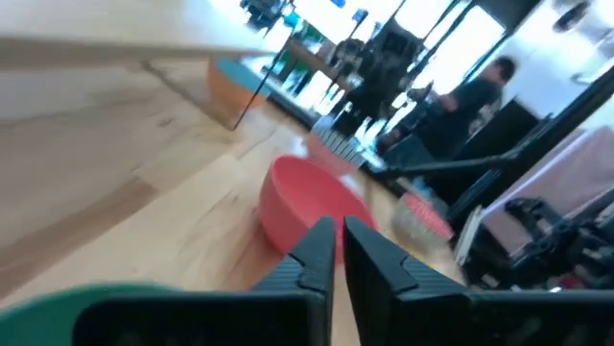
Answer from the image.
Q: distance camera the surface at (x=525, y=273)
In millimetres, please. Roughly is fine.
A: Roughly 788 millimetres
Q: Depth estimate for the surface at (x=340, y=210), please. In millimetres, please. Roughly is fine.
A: Roughly 417 millimetres
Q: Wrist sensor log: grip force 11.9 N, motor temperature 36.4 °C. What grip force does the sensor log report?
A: 11.9 N.
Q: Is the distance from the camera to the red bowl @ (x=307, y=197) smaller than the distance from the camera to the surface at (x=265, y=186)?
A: No
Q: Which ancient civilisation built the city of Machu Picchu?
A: Machu Picchu was built by the Inca civilisation.
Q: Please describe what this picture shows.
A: A tilted view from a robot's gripper shows a light wooden table with colourful containers on it, with a person and equipment in the background.
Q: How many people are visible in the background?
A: One person.
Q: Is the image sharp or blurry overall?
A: Blurry overall.
